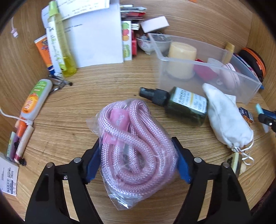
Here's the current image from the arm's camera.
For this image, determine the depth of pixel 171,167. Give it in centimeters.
8.3 cm

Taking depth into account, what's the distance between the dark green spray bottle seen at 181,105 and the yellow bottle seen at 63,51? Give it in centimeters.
26.7 cm

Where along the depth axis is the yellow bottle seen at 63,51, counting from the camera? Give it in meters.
0.173 m

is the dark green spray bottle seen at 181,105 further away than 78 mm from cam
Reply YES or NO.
YES

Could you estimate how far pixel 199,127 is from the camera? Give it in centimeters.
13.6 cm

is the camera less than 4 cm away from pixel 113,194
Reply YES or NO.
NO

